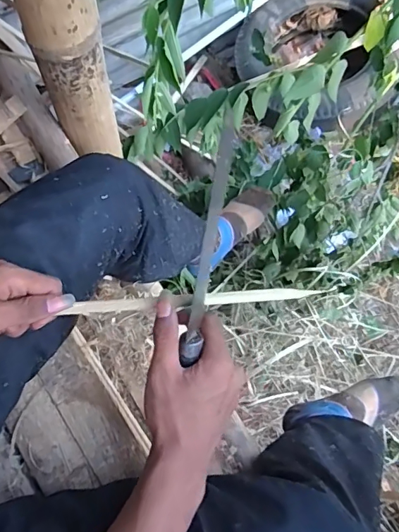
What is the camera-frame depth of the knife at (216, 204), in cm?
33.5
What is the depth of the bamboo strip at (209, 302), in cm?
37.6
